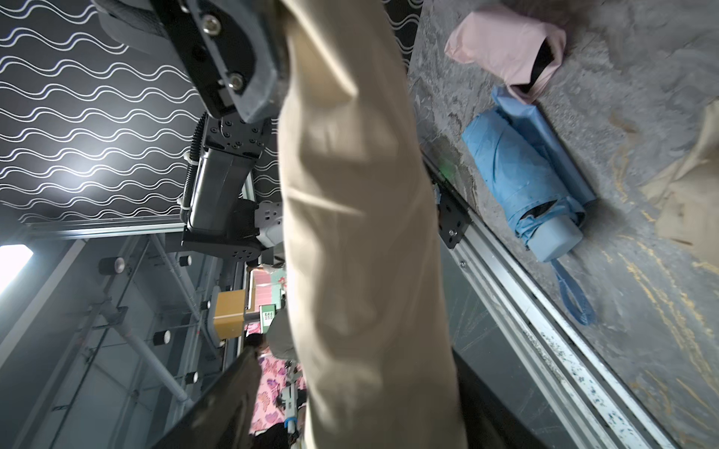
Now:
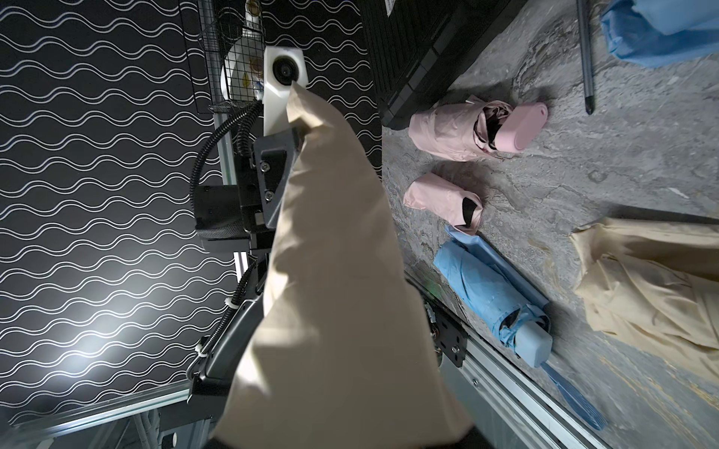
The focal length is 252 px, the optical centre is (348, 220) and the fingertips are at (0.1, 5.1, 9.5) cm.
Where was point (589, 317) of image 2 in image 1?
[662, 220]
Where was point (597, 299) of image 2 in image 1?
[701, 197]
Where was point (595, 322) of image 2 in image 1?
[668, 227]
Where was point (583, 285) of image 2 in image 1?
[690, 178]
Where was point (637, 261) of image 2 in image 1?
out of view
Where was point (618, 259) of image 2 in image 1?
out of view
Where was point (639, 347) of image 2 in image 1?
[700, 262]
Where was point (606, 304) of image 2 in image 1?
[712, 205]
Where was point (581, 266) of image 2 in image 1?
[687, 155]
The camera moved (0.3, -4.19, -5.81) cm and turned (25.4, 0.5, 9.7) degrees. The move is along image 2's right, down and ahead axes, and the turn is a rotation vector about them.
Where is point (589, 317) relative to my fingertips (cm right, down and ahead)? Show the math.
Same point in image 1: (662, 220)
Lens distortion: small
With the camera's turn undone = (662, 220) rotated by (-25.4, -0.5, -9.7) degrees = (678, 280)
Shift in x = 678 - 589 = 89 px
Pixels from centre = 678 - 348 = 330 px
Depth = (focal length × move right - pixels from centre × move ahead) / shift = (252 × 0.3 - 330 × (-5.81)) / 89 = (75.6 - (-1917.3)) / 89 = 1992.9 / 89 = 22.4 cm
Right of the camera ≈ 21.5 cm
Down from the camera ≈ 8.2 cm
From the fingertips = (right, down, depth) - fingertips = (21.5, 8.2, 22.4) - (0.1, 5.1, 9.5) = (21.4, 3.1, 12.9) cm
If I closed now, would that point be between the fingertips? no
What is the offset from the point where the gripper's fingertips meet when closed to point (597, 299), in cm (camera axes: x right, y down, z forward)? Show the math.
Same point in image 1: (701, 197)
Lens distortion: small
With the camera's turn undone = (701, 197) rotated by (-25.4, -0.5, -9.7) degrees = (697, 250)
Shift in x = 697 - 597 = 100 px
Pixels from centre = 697 - 348 = 349 px
Depth = (focal length × move right - pixels from centre × move ahead) / shift = (252 × 0.3 - 349 × (-5.81)) / 100 = (75.6 - (-2027.69)) / 100 = 2103.29 / 100 = 21.0 cm
Right of the camera ≈ 20.8 cm
Down from the camera ≈ 6.2 cm
From the fingertips = (right, down, depth) - fingertips = (20.8, 6.2, 21.0) - (0.1, 5.1, 9.5) = (20.7, 1.1, 11.5) cm
If I closed now, would that point be between the fingertips? no
